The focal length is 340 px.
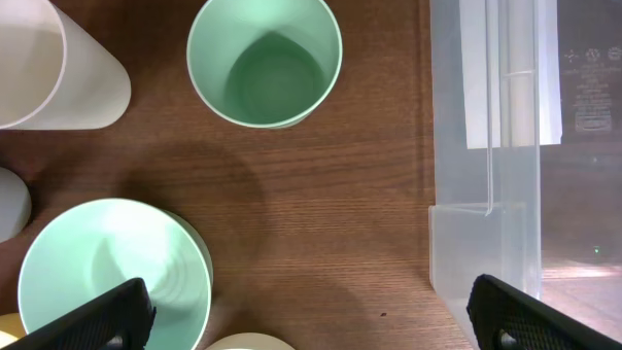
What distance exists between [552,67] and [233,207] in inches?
10.33

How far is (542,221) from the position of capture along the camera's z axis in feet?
0.822

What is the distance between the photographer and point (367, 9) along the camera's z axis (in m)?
0.251

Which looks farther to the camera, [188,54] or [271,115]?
[271,115]

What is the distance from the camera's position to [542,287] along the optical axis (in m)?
0.252

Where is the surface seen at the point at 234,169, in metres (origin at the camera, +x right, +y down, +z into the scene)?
(-0.058, -0.004, 0.254)

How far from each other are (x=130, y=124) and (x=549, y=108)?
31.7cm

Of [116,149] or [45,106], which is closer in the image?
[45,106]

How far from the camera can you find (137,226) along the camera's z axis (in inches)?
9.81

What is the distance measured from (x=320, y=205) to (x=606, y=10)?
0.258 m

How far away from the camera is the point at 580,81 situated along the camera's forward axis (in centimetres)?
24.7

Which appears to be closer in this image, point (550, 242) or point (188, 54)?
point (188, 54)

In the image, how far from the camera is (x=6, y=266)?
0.841 ft

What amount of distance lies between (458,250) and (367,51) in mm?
166

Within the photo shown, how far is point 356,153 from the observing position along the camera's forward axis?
0.829 ft

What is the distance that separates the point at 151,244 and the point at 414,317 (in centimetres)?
20.7

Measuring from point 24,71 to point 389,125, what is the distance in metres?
0.256

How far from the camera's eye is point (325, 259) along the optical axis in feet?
0.833

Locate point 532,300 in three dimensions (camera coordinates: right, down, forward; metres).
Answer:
(0.050, 0.028, 0.074)

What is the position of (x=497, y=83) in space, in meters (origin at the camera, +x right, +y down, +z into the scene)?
(0.140, -0.068, 0.249)

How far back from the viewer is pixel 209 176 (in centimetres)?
25.4
